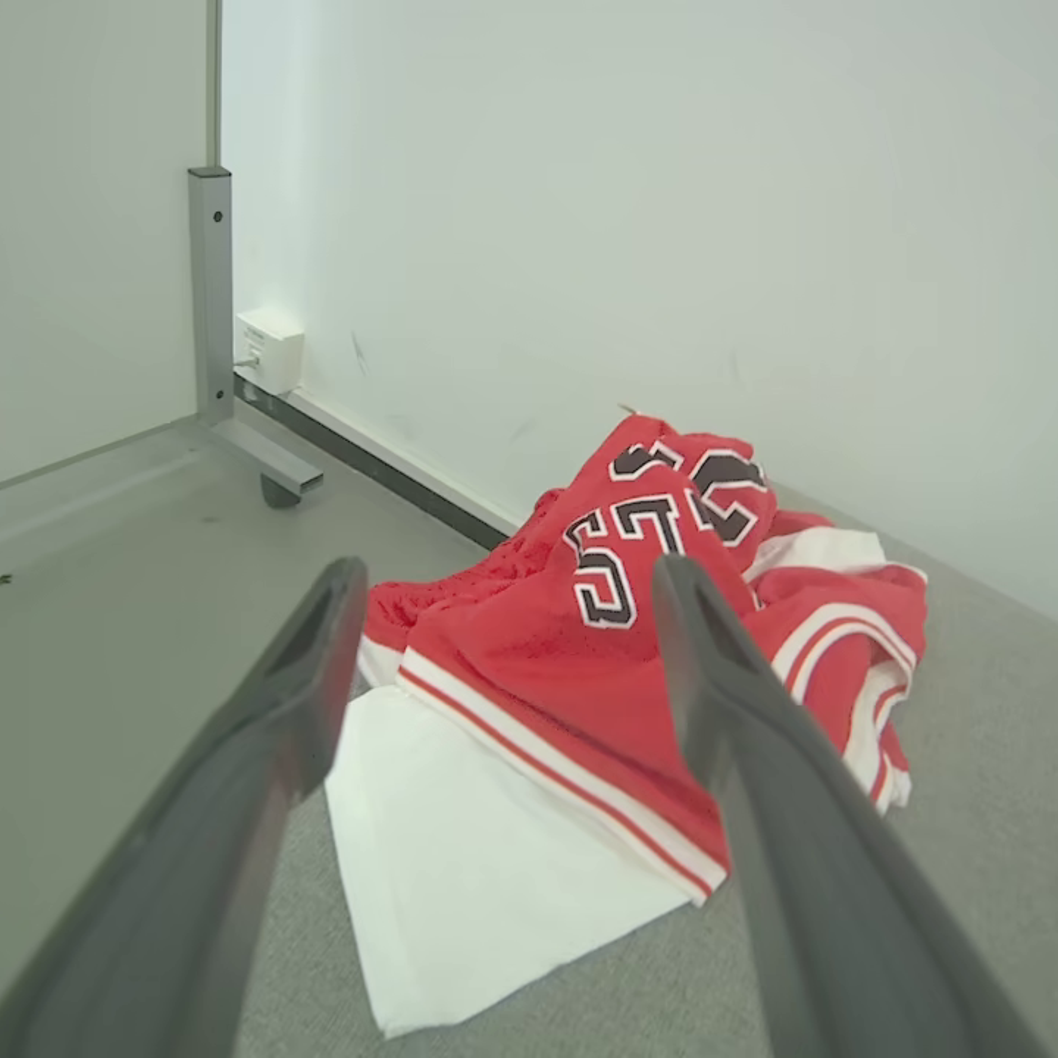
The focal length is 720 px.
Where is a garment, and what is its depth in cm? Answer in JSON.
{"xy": [509, 648], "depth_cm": 30.9}
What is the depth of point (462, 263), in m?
0.81
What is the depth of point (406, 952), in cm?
24.9
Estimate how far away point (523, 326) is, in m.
0.80
